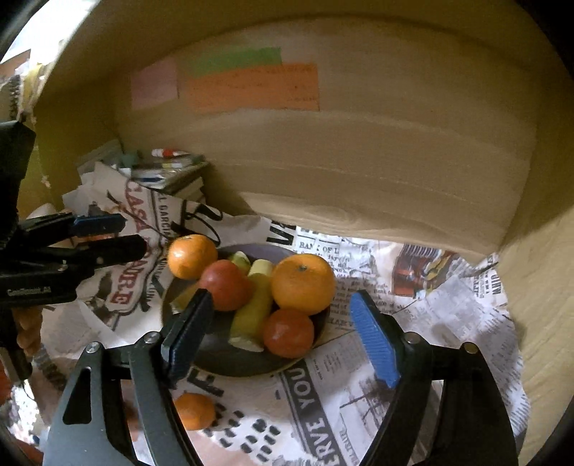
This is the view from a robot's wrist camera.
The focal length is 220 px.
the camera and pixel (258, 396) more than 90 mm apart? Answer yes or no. yes
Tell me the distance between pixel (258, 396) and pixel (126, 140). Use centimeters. roughly 53.8 cm
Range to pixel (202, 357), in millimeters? The camera is 179 mm from pixel (202, 357).
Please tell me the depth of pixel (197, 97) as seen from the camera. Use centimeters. Close to 27.7 cm.
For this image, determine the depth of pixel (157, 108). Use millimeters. About 309 mm from the camera.
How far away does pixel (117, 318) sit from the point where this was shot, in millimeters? Pixel (117, 318) sits about 218 mm away.
